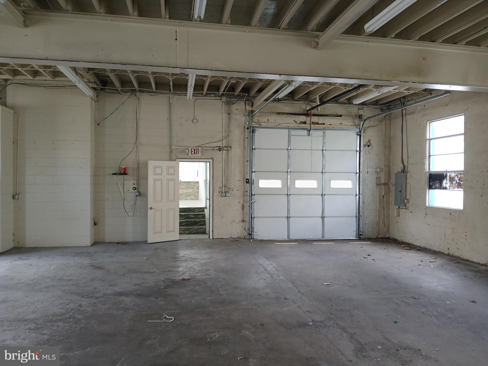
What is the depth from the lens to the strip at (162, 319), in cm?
420.0
